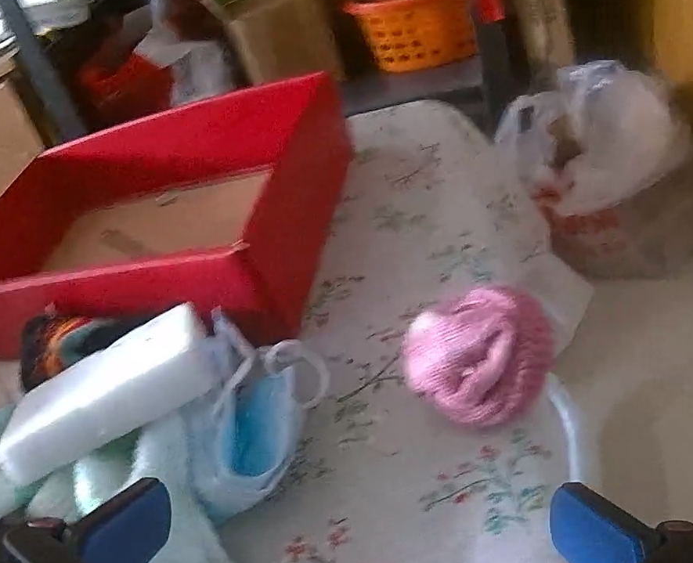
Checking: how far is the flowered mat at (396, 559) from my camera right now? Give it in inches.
The picture puts the flowered mat at (396, 559) at a depth of 8.1 inches.
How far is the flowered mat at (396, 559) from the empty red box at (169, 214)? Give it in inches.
Taking depth into account, the flowered mat at (396, 559) and the empty red box at (169, 214) are 12.4 inches apart.
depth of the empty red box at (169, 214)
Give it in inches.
The range from the camera to the empty red box at (169, 214) is 16.9 inches.
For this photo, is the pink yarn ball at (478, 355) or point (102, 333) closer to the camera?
The nearer to the camera, of the pink yarn ball at (478, 355) and point (102, 333), is the pink yarn ball at (478, 355).
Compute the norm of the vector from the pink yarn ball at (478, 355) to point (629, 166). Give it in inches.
Point (629, 166) lies at a distance from the pink yarn ball at (478, 355) of about 13.2 inches.
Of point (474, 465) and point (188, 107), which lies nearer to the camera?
Between point (474, 465) and point (188, 107), the one that comes first in depth is point (474, 465).
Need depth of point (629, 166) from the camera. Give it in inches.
The estimated depth of point (629, 166) from the camera is 17.8 inches.
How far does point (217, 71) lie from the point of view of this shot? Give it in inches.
The z-distance from the camera to point (217, 71) is 30.8 inches.
